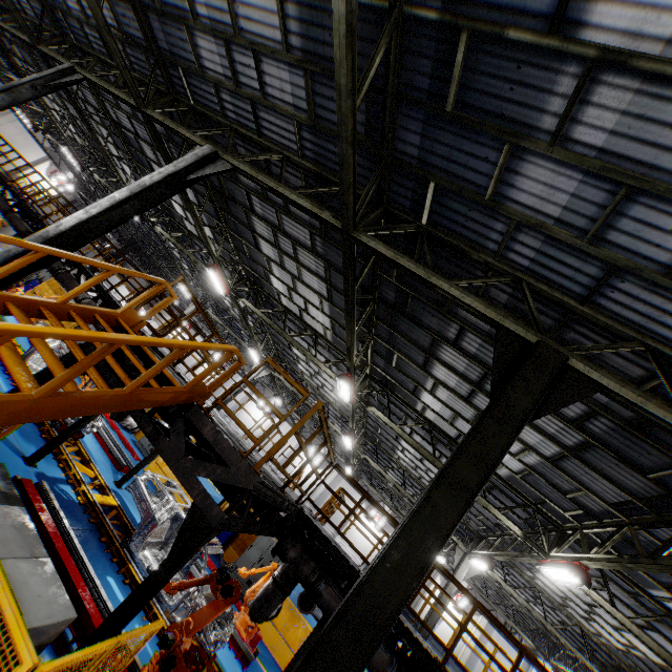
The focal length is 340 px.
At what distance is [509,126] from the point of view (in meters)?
4.25

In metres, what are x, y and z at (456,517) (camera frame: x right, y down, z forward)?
(1.26, 1.89, 3.51)

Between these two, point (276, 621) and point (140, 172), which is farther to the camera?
point (140, 172)

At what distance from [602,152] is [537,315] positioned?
213cm

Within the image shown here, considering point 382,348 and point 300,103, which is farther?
point 382,348

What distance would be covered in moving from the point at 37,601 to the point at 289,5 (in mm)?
8189

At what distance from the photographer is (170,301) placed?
644cm

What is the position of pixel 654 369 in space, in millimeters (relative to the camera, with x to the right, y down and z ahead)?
(4312, 448, 4547)

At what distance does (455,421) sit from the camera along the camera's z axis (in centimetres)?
1062

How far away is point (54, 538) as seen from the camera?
6.50 meters

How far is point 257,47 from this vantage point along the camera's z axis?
624 centimetres

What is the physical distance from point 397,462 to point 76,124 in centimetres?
2710

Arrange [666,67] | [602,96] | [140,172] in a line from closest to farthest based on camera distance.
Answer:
[666,67] < [602,96] < [140,172]

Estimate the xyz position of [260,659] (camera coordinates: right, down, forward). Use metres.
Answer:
(-2.49, 10.75, 11.15)

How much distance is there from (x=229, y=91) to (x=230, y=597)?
1088 centimetres

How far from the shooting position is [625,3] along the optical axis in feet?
9.82

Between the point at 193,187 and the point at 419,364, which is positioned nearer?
the point at 419,364

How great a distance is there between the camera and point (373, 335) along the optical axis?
34.6ft

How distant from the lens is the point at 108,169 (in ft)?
70.6

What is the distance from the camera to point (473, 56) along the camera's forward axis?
13.3ft

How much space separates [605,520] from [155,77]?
1706cm

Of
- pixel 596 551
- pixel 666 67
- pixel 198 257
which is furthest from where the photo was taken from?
pixel 198 257

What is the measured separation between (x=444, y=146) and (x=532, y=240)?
193 centimetres
